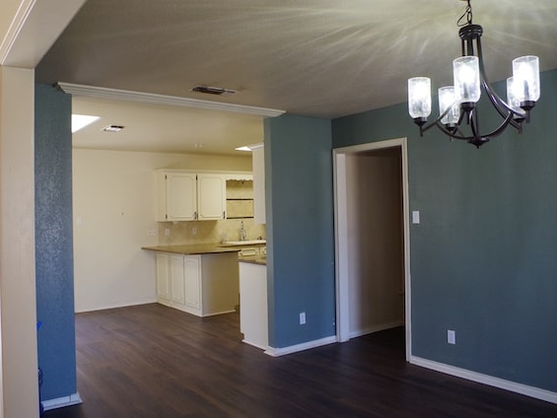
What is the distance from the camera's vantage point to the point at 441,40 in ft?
9.51

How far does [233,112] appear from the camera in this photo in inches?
183

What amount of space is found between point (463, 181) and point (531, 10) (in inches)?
71.5

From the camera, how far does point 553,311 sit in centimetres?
351

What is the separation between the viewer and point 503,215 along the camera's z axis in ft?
12.5

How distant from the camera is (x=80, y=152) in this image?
23.8 feet

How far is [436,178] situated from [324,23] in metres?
2.19

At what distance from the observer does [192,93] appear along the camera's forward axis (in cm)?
402

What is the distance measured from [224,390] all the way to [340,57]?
2.68m

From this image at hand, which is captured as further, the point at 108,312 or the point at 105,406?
the point at 108,312

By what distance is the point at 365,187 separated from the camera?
560cm

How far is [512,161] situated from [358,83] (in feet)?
4.36

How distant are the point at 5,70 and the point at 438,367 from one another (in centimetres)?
390

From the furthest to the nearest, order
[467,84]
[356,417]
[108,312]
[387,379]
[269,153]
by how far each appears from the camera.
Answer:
[108,312] → [269,153] → [387,379] → [356,417] → [467,84]

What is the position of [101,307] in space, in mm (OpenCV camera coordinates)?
(-2659, 1470, 7337)

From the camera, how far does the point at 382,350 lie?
4.92 m

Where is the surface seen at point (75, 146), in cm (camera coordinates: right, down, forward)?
(-292, -90, 705)

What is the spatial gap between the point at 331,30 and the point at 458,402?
274cm

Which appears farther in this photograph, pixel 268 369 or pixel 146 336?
pixel 146 336

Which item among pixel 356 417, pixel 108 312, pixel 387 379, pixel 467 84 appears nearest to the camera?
pixel 467 84

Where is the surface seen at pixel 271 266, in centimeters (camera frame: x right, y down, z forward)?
(-7, 57, 485)

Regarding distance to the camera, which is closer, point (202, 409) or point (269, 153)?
point (202, 409)

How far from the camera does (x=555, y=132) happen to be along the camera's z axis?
11.5 ft
